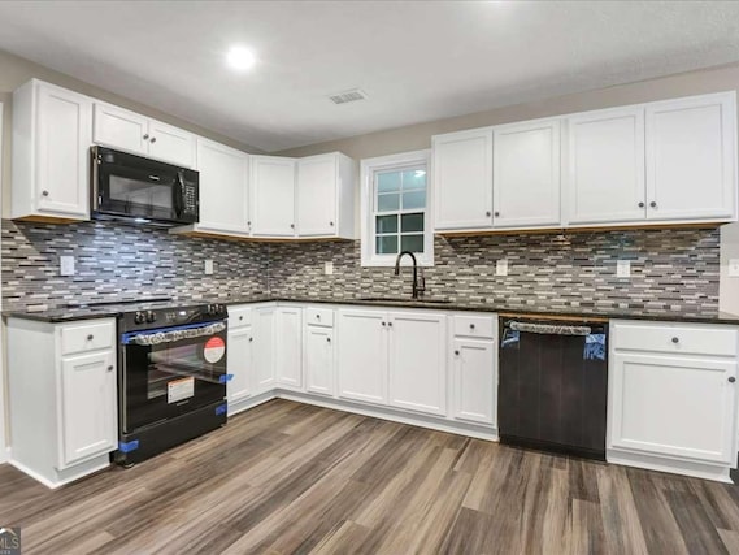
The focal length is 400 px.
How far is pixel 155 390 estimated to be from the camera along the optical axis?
239 centimetres

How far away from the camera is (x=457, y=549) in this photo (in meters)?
1.66

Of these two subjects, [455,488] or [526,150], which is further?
[526,150]

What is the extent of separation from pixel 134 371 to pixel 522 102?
328cm

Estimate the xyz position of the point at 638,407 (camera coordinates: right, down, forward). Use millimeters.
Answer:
(1550, 751, 2355)

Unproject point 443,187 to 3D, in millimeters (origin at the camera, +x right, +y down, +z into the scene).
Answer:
(569, -694, 3091)

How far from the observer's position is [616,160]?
2602 mm

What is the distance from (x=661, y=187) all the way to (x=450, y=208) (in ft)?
4.28

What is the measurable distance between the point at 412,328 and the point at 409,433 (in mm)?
749

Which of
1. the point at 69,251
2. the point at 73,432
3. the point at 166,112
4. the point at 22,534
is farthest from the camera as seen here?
the point at 166,112

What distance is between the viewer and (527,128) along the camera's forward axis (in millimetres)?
2813

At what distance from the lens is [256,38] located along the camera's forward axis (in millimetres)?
2186

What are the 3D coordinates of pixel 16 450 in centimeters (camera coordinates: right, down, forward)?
(-208, 102, 224)

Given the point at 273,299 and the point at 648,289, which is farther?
the point at 273,299

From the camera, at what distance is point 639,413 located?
235cm

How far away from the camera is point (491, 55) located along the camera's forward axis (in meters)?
2.40

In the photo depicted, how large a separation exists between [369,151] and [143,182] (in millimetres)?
1975

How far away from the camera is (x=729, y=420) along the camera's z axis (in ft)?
7.21

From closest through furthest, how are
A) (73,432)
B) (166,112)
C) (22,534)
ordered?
(22,534)
(73,432)
(166,112)

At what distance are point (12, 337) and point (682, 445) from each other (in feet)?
12.6

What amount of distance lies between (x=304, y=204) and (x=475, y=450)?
8.14ft

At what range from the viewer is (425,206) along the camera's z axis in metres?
3.56
